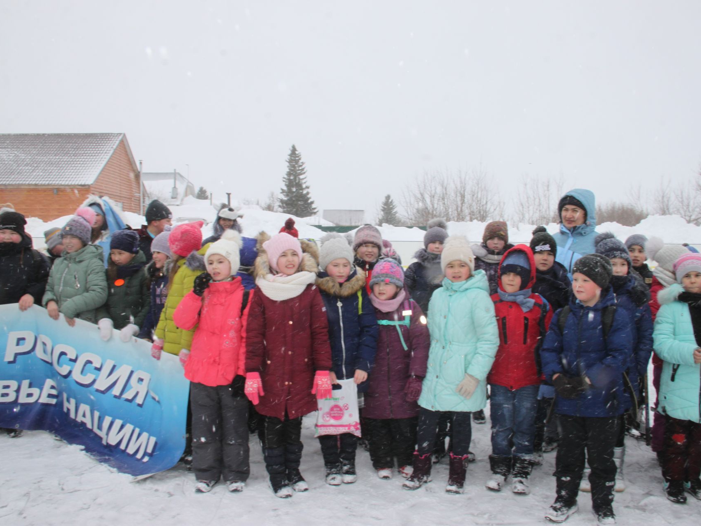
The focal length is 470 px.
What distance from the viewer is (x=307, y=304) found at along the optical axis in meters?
3.41

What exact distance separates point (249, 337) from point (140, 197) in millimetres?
35500

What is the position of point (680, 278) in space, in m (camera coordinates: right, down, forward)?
(2.39, 0.11, 3.33)

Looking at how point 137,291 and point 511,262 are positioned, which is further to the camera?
point 137,291

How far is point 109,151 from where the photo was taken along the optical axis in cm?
3002

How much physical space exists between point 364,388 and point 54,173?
30832mm

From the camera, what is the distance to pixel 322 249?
3.79 m

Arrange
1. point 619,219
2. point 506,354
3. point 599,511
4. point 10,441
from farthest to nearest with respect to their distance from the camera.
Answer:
point 619,219 > point 10,441 > point 506,354 > point 599,511

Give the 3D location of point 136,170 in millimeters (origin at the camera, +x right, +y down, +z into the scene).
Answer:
(-15633, -6736, 34370)

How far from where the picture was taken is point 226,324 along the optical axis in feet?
11.2

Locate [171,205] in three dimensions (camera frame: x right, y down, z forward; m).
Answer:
(-17.39, -5.56, 45.62)

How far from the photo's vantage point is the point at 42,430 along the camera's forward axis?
4.16m

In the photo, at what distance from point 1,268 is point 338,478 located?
359 centimetres

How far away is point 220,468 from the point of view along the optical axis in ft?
11.4

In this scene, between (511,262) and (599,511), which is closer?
(599,511)

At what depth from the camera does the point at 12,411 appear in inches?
164

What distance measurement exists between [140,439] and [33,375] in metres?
1.35

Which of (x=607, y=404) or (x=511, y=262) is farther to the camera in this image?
(x=511, y=262)

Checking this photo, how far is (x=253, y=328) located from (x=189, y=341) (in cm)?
66

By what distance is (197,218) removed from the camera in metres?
23.9

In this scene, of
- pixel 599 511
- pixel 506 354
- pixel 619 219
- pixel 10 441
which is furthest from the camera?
pixel 619 219

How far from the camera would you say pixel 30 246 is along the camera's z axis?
177 inches

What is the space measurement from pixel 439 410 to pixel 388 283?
998 mm
